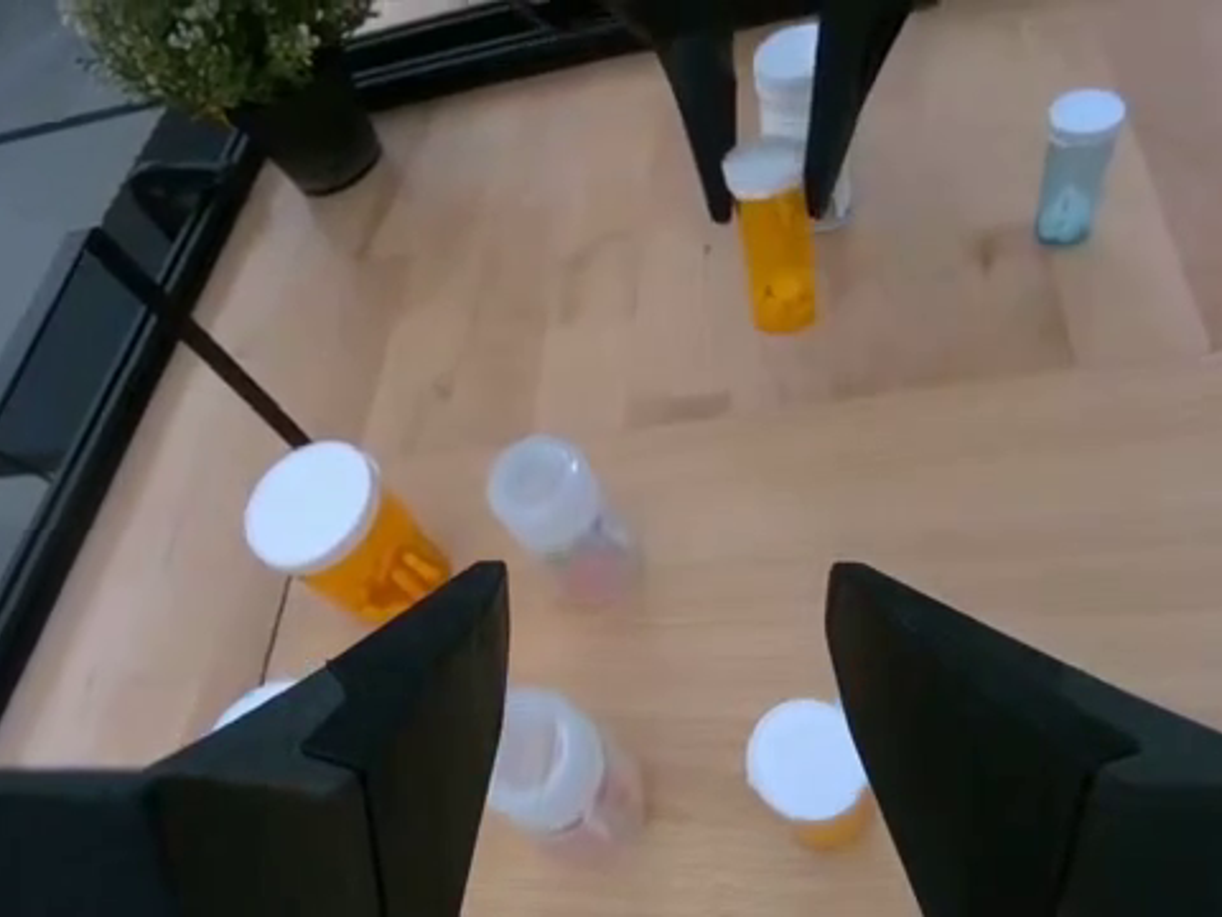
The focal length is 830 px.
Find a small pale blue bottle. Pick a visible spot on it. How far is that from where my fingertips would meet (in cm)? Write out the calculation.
Where the fingertips would meet: at (673, 610), depth ≈ 11.0 cm
Small pale blue bottle: at (1085, 113), depth ≈ 31.5 cm
Ahead = object depth − fingertip depth = 31.5 − 11.0 = 20.5 cm
Right of the fingertips ≈ 17.9 cm
Down from the fingertips ≈ -15.5 cm
Straight-line distance = √(ahead² + right² + down²) = √(20.5² + 17.9² + (-15.5)²) = 31.3 cm
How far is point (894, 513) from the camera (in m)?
0.27
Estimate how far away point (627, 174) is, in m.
0.48
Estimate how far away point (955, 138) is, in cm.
41.5
